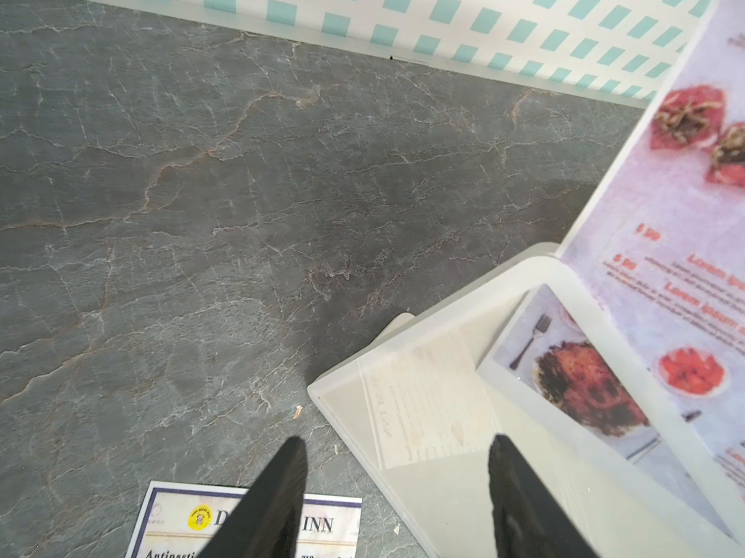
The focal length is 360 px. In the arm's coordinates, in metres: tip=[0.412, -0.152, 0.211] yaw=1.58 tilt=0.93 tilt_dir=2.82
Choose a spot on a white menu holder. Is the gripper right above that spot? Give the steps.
White menu holder: at (428, 471)
Spot straight below the gripper: (286, 428)
Offset right in the picture ≈ 0.074 m
Offset up in the picture ≈ -0.021 m
Picture right, in the arm's axes = (cos(yaw), sin(yaw)) = (cos(1.58), sin(1.58)) = (-0.009, 1.000)
Picture up, in the arm's axes = (-sin(yaw), cos(yaw)) = (-1.000, -0.009)
Move = offset right · picture right + offset up · picture up = 0.074 · (-0.009, 1.000) + (-0.021) · (-1.000, -0.009) = (0.020, 0.074) m
Goal = tip + move = (0.412, -0.152) + (0.020, 0.074) = (0.432, -0.078) m
Length of the move = √(0.020² + 0.074²) = 0.077 m
Lined up (within 0.02 m)? 0.077 ≥ 0.02, so no
